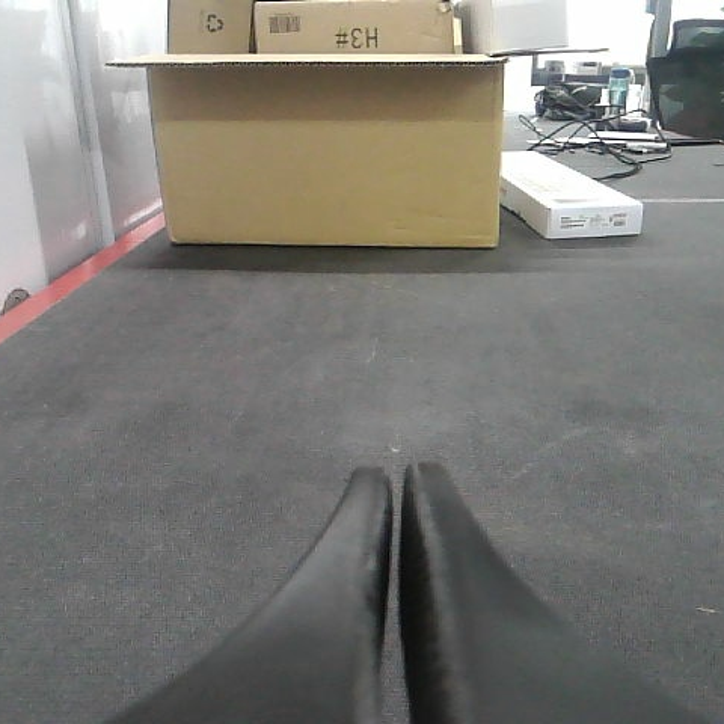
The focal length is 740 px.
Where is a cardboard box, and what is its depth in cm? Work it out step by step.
Location: (328, 145)
Opposite edges: (157, 150), (501, 150)
Size in pixels = 501 - 157 = 344 px
Actual size ≈ 41.7 cm
Depth = focal length × actual size / size in pixels = 740 × 41.7 / 344 = 89.7 cm
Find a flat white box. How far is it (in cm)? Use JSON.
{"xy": [569, 196], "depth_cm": 110.5}
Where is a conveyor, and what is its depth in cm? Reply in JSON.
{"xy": [661, 423], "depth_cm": 53.0}
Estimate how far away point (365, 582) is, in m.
0.086
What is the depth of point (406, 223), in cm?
99.7
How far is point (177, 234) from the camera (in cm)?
88.2
